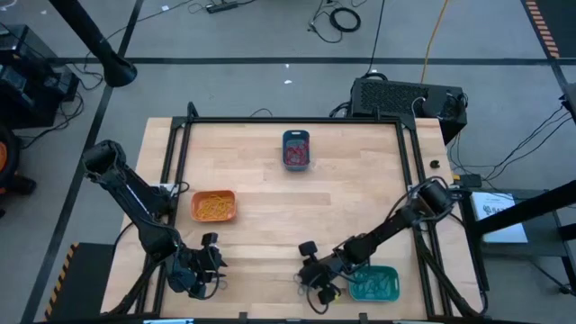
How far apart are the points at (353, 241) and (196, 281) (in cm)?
44.4
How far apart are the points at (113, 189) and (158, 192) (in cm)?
24.4
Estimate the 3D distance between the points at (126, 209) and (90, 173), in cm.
11.7
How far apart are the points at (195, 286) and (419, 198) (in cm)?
71.0
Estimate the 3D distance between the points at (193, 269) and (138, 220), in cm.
20.6
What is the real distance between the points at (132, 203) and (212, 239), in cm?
25.5
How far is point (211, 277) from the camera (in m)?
0.802
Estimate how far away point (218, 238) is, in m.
0.856
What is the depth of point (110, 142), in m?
0.721
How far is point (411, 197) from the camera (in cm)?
67.7
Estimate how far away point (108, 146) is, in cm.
69.2
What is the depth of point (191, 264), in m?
0.765
